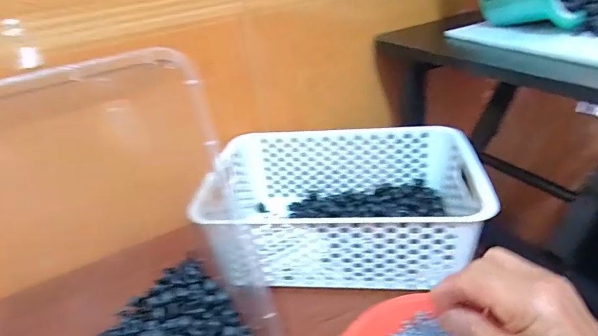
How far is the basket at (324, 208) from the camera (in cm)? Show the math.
Edge pixels: (187, 208), (500, 208)
True size ≈ 39.6 cm
Size in pixels = 500 - 187 = 313 px
Focal length ≈ 390 px
Distance = focal length · true size / size in pixels = 390 · 39.6 / 313 = 49.3 cm
